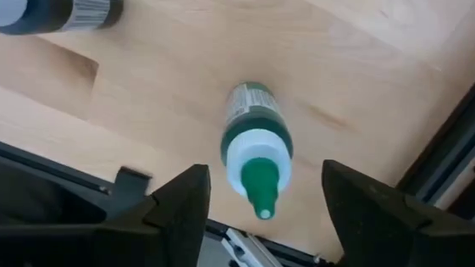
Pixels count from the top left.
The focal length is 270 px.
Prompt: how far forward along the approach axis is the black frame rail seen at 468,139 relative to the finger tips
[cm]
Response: 7.9 cm

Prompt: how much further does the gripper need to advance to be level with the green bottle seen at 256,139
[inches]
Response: 0.2 in

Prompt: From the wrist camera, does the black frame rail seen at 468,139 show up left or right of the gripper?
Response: right

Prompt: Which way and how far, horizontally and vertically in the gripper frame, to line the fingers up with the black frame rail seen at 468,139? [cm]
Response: 15.0 cm right and 2.2 cm down

